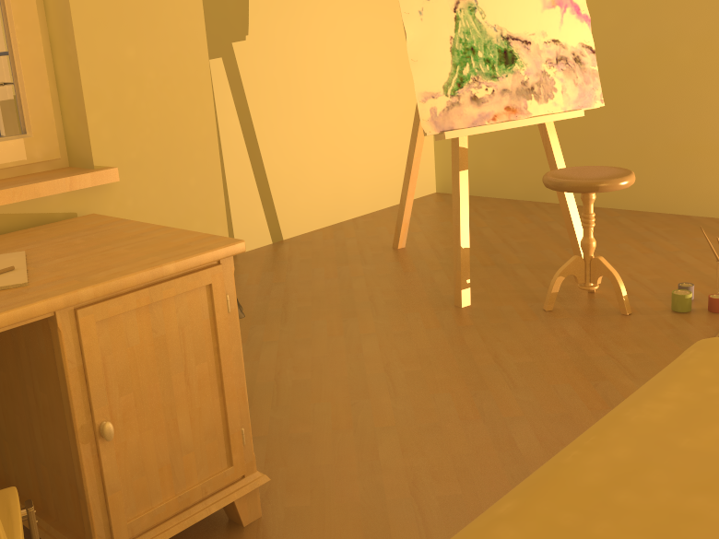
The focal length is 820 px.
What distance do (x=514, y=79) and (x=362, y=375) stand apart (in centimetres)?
152

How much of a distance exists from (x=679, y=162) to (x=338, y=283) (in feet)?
7.09

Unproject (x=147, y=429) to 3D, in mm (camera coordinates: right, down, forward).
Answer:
(-462, 349, 1770)

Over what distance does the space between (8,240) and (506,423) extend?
150 centimetres

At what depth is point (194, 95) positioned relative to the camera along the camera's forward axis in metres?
2.56

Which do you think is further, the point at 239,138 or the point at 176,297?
the point at 239,138

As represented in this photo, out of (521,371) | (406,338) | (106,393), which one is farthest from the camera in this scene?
(406,338)

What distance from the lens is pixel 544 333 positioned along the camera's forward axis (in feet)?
10.3

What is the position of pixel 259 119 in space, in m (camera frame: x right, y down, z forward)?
(-0.57, -0.85, 4.58)

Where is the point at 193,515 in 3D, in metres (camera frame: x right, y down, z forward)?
(-0.38, 0.57, 1.89)

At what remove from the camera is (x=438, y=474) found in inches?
87.5

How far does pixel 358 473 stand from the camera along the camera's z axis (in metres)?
2.25

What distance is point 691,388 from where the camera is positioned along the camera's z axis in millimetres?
1667

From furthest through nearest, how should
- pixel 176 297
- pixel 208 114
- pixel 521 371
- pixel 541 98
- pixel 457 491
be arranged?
1. pixel 541 98
2. pixel 521 371
3. pixel 208 114
4. pixel 457 491
5. pixel 176 297

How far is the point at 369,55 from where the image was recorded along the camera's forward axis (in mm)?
5186

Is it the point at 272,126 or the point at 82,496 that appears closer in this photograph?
the point at 82,496

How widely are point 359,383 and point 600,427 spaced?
1350 mm

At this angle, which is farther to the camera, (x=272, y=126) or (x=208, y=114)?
(x=272, y=126)

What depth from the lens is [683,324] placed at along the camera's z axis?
10.3 ft

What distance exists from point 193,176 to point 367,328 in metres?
1.07

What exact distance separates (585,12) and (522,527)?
3077mm

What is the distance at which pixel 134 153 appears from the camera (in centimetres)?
242

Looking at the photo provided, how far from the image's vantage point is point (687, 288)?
3.38 m
